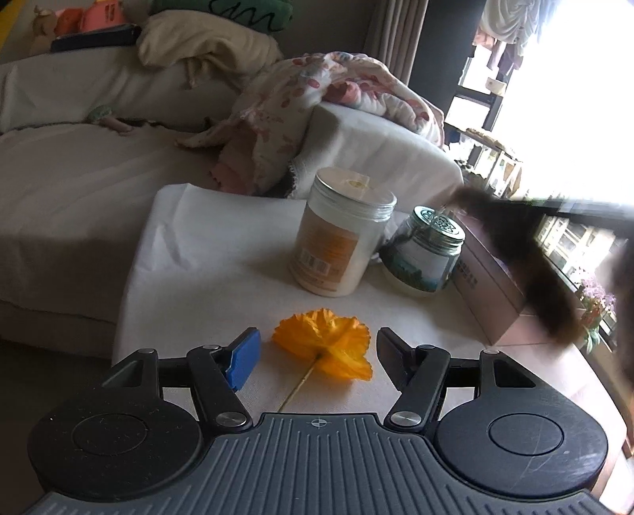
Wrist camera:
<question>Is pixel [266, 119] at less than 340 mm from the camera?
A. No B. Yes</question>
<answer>A</answer>
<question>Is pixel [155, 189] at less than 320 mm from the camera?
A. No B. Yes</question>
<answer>A</answer>
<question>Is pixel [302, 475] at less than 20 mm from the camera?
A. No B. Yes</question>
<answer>A</answer>
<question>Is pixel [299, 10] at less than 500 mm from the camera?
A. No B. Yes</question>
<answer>A</answer>
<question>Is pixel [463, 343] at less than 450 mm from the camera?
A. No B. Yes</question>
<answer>B</answer>
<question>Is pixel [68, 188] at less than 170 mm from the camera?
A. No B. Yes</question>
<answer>A</answer>
